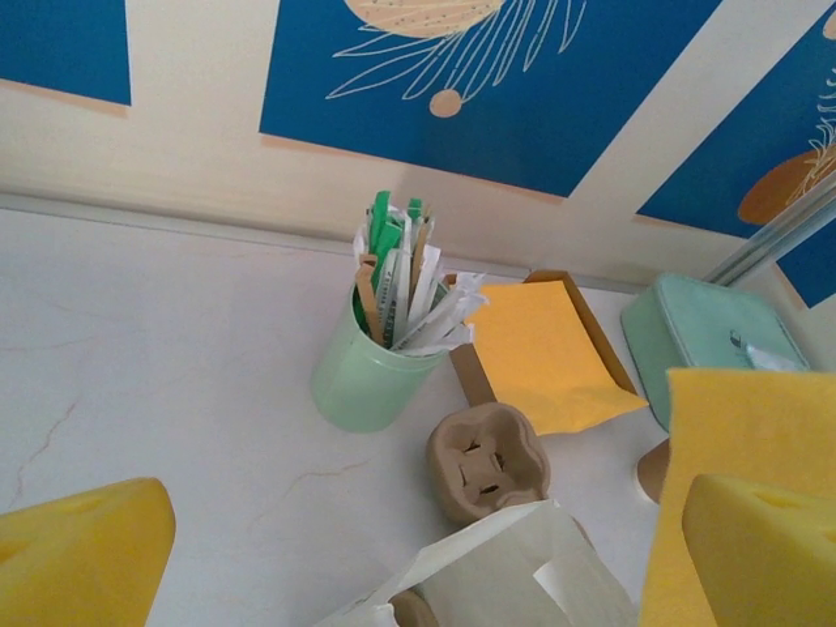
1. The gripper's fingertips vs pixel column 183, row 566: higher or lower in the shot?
Higher.
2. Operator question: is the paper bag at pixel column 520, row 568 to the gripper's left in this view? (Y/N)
N.
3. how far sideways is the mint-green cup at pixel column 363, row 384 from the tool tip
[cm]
Left by 5.3 centimetres.
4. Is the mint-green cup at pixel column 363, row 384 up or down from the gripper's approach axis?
Down.
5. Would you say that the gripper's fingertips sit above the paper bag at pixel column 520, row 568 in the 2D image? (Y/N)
Y.
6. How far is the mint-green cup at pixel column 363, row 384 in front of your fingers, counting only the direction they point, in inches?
12.5 inches.
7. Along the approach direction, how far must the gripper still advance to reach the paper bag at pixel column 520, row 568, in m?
0.143 metres.
